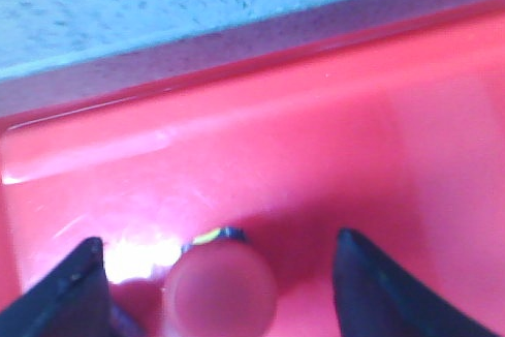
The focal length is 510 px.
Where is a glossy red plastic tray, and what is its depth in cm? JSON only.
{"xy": [324, 147], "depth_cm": 24.7}
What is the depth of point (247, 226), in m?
0.243
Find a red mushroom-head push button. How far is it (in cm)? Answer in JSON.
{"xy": [219, 299], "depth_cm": 16.5}
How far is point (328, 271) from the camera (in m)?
0.238
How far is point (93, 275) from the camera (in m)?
0.098
